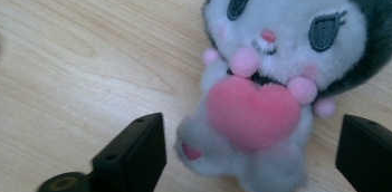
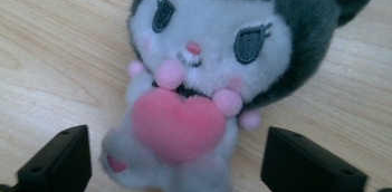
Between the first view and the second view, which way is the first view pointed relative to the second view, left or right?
left

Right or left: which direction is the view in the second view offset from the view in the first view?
right

